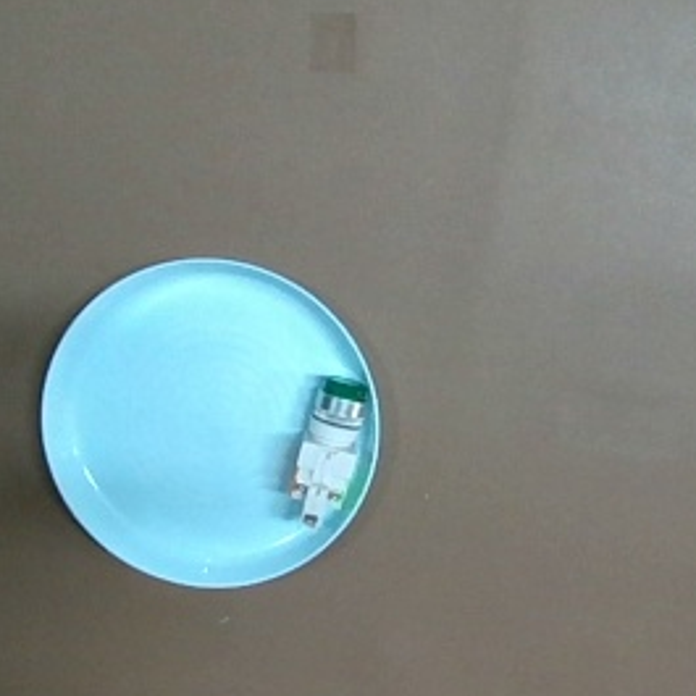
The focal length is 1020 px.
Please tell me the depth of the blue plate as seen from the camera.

56.8 centimetres

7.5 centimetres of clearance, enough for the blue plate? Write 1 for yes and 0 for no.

0

